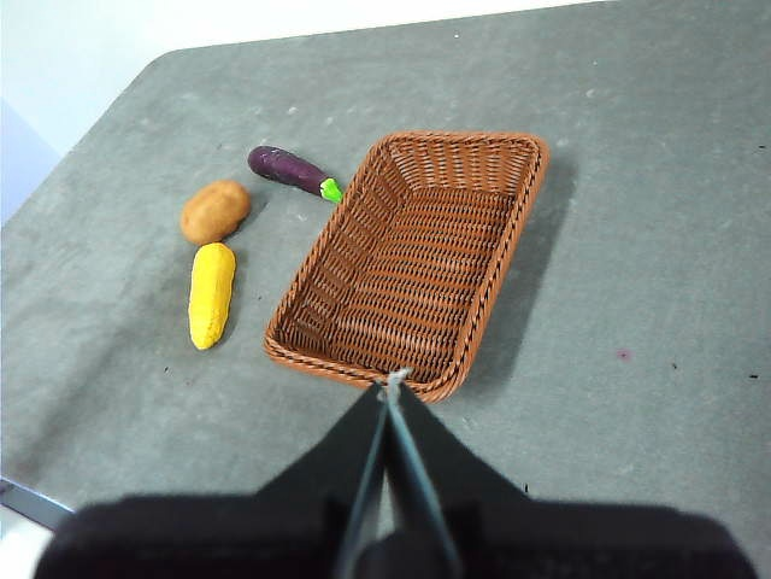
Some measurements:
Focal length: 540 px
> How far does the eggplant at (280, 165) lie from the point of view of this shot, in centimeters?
Around 66.5 cm.
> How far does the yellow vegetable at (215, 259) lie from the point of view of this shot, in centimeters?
Around 60.0 cm.
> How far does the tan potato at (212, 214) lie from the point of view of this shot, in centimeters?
Around 63.9 cm.
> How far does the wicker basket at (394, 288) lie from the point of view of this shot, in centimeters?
Around 53.3 cm.
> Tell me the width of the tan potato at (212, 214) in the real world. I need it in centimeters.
I'd estimate 6.0 cm.
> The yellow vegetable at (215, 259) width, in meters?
Probably around 0.039 m.
